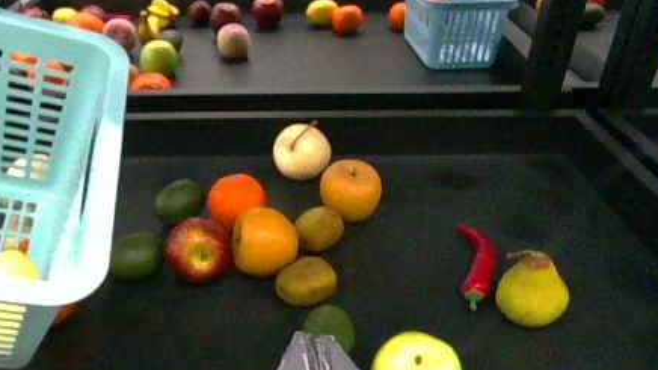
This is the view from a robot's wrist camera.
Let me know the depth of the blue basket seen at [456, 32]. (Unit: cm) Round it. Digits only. 127
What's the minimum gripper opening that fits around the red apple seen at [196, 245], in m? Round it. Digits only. 0.08
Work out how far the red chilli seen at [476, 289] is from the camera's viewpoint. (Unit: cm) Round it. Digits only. 69
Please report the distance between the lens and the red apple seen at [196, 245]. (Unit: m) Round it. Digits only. 0.71
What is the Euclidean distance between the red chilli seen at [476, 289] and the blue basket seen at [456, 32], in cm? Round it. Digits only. 77
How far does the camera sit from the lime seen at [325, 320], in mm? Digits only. 622
